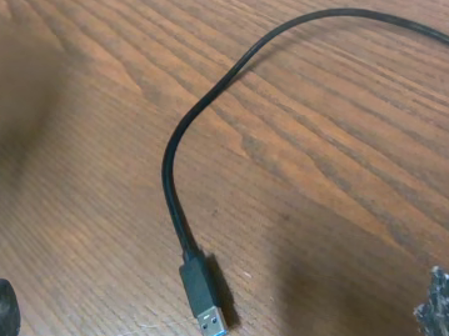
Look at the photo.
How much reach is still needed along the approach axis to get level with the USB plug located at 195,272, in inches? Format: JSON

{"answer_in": 3.5}

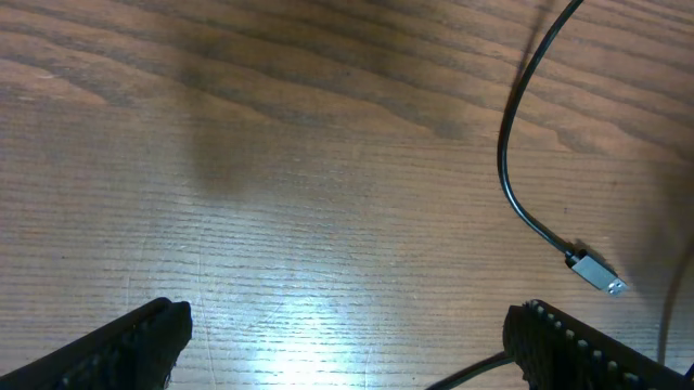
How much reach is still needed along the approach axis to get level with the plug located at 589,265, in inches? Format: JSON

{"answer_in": 4.1}

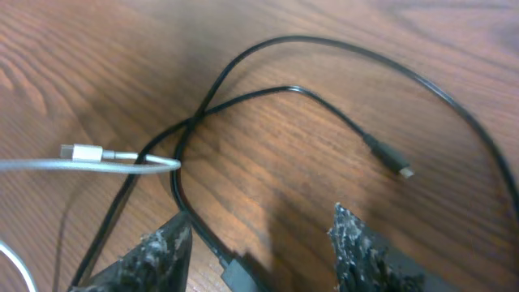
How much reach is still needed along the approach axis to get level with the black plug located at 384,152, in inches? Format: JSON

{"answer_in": 2.9}

